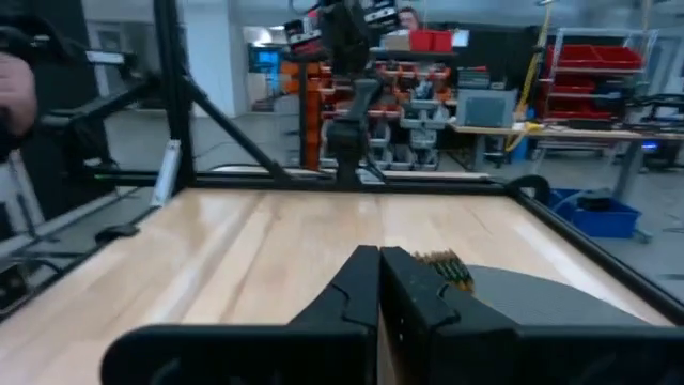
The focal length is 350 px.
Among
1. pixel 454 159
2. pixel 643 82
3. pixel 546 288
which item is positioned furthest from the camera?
pixel 643 82

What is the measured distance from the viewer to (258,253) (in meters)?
0.500

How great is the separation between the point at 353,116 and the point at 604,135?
1975 millimetres

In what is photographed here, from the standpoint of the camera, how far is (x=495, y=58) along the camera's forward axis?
3.211 meters

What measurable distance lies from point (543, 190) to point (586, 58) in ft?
10.494

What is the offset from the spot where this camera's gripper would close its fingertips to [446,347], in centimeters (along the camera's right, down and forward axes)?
(0.6, 0.6, -5.4)

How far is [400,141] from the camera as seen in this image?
210.0cm

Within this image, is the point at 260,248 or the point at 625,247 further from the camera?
the point at 625,247

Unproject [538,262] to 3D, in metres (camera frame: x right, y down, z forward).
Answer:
(0.282, 0.099, 0.502)

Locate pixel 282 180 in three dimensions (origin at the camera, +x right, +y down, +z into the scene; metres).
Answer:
(-0.131, -0.029, 0.745)

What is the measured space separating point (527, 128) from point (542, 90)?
1.558 meters

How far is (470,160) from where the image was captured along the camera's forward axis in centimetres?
248.4

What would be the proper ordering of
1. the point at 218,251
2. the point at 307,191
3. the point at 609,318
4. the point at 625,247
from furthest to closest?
the point at 625,247, the point at 307,191, the point at 218,251, the point at 609,318

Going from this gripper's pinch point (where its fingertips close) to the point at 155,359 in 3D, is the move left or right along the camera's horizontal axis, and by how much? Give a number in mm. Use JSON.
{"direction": "left", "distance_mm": 30}

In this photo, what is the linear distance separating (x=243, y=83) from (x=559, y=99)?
11.646 ft

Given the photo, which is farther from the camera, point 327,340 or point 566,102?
point 566,102

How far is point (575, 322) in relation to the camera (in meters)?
0.382

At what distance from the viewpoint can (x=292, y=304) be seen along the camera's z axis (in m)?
0.400

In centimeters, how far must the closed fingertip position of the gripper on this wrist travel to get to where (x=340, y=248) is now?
42.1

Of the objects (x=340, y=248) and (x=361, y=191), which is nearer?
(x=340, y=248)

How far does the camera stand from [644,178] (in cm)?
326.9

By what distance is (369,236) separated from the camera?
22.09 inches

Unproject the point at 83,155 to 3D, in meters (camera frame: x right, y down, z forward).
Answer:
(-0.563, -0.083, 0.747)

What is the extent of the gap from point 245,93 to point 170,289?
441.1 centimetres

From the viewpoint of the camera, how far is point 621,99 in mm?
3073

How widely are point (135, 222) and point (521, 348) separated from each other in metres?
0.654

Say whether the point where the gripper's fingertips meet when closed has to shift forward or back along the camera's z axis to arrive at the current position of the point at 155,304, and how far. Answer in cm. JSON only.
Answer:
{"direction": "forward", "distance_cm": 28.0}
